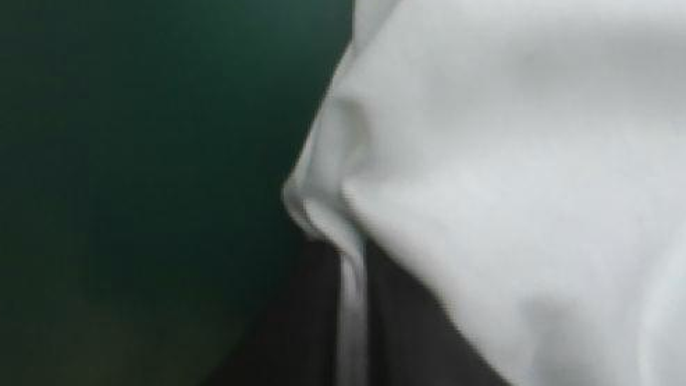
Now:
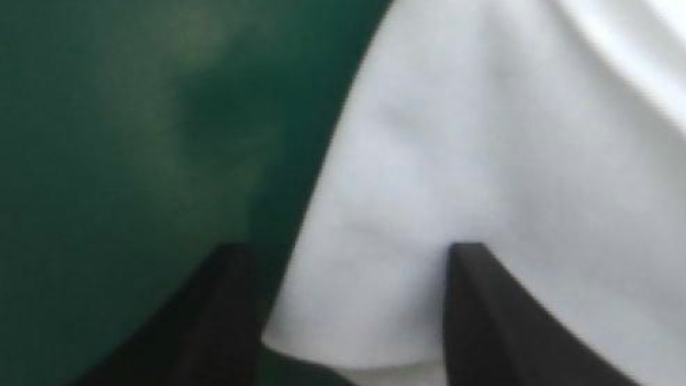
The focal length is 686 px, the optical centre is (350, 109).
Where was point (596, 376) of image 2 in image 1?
on the gripper
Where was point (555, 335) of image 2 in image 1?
on the gripper
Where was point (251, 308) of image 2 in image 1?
on the gripper
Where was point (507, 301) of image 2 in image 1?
on the gripper
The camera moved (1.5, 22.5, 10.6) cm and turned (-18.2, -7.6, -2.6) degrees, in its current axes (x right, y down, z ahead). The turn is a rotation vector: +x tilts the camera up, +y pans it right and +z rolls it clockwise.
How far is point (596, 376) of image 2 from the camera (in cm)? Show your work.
Match in image 1: it moves with the camera, so can't triangulate
Depth by eye ≈ 7.7 cm
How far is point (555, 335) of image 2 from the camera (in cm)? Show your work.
Match in image 1: it moves with the camera, so can't triangulate
Depth by eye ≈ 8.6 cm
